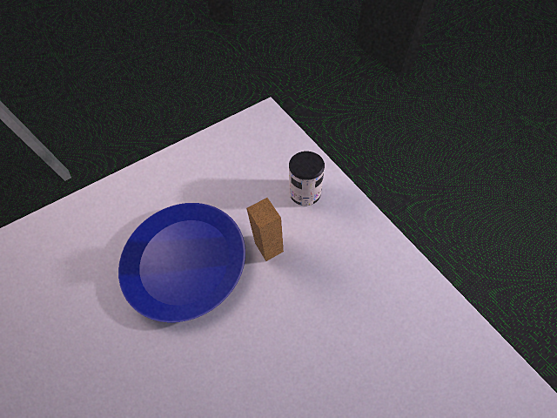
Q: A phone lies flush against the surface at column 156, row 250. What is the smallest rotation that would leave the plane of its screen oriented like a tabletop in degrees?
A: 0 degrees.
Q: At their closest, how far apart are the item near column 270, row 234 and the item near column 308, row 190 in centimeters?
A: 9.3 centimeters.
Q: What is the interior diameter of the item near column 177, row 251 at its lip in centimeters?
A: 25.8 centimeters.
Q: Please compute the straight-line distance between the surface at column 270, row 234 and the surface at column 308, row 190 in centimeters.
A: 15.1 centimeters.
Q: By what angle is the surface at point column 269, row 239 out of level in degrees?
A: 90 degrees.
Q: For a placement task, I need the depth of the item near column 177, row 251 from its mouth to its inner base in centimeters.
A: 1.7 centimeters.
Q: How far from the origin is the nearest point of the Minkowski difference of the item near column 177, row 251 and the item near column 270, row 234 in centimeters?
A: 2.1 centimeters.
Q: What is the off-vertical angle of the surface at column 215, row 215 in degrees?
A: 64 degrees.
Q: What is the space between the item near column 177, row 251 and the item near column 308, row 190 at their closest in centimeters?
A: 14.0 centimeters.
